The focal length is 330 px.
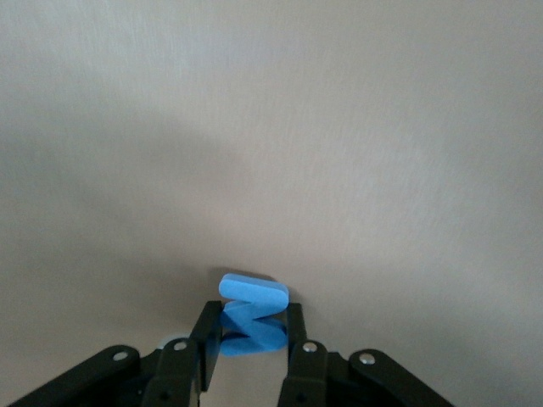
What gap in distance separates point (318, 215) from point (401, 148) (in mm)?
51

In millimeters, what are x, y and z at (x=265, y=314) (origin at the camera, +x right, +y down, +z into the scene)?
(-4, 48, 146)

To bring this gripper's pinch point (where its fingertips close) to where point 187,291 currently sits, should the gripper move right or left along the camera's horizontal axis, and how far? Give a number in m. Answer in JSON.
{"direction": "left", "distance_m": 0.033}

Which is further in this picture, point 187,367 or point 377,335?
point 377,335

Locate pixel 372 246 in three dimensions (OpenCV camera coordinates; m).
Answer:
(0.048, 0.019, 0.162)

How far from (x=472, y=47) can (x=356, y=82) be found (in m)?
0.056

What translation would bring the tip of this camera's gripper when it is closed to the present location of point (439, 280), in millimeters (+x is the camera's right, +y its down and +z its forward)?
(94, -25, 0)

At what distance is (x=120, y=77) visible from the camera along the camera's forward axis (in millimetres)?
149

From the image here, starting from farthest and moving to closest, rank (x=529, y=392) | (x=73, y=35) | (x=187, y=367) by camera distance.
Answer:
(x=529, y=392) → (x=73, y=35) → (x=187, y=367)

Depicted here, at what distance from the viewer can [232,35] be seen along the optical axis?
0.486 feet

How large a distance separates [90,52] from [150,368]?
136mm

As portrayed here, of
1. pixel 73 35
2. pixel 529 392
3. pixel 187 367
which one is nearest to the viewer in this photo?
pixel 187 367

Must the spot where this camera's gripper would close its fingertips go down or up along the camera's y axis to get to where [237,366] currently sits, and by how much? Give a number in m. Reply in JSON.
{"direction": "down", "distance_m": 0.019}

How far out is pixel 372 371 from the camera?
0.335ft

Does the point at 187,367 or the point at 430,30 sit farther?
the point at 430,30

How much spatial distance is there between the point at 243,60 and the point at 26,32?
0.316 ft

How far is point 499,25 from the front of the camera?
15.1cm

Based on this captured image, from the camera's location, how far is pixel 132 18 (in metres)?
0.146

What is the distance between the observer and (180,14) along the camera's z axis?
0.480ft

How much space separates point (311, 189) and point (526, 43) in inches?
4.75

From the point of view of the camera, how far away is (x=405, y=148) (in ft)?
0.514

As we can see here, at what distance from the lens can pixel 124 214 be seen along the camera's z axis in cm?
15.6

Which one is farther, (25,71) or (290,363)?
(25,71)

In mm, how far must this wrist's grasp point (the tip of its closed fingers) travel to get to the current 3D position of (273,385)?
32

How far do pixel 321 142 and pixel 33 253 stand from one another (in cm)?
14.8

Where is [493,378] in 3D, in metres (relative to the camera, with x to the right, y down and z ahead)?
(0.115, 0.090, 0.172)

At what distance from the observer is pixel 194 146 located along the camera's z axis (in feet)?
0.504
